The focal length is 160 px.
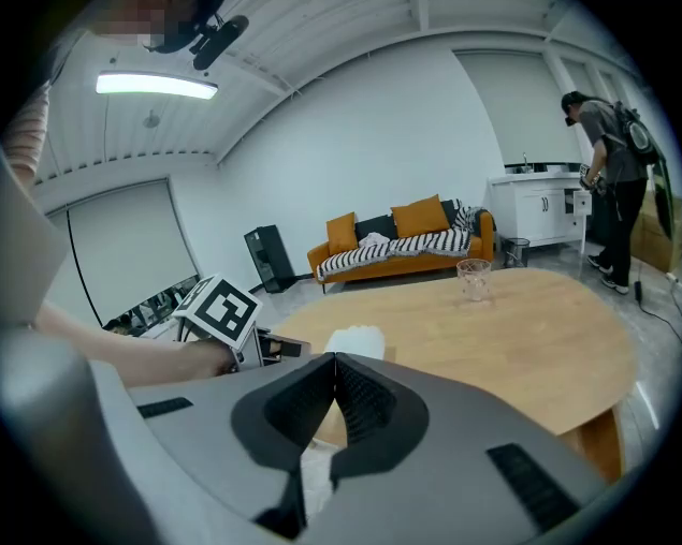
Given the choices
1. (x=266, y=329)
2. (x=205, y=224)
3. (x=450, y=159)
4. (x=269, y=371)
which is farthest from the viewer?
(x=205, y=224)

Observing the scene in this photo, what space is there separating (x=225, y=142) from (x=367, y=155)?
2.551 m

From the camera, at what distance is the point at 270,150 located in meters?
1.966

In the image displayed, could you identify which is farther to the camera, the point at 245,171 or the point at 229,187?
the point at 229,187

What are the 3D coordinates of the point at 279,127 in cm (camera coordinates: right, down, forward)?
(-86.0, -208.4, 177.6)

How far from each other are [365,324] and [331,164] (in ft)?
6.650

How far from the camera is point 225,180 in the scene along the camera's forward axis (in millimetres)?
2471

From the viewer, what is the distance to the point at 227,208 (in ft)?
8.303

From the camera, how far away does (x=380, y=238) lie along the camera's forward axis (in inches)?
65.77

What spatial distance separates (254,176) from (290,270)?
1.686m

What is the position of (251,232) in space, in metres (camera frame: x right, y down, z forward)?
(-1.306, -0.596, 2.169)

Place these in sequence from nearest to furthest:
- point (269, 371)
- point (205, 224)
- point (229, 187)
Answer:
point (269, 371)
point (205, 224)
point (229, 187)

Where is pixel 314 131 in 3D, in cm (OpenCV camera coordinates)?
(-33.3, -180.5, 167.7)

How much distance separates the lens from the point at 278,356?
0.196 m

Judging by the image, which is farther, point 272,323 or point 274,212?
point 274,212

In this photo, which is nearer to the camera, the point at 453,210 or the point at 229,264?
the point at 453,210

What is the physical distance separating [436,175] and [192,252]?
351.2 centimetres

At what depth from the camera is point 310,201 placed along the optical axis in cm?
208.4

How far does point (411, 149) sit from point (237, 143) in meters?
2.764

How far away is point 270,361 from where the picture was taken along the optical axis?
18.4 cm

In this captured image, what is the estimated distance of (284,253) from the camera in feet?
8.302

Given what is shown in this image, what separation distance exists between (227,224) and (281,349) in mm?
3220

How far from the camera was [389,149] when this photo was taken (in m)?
1.512
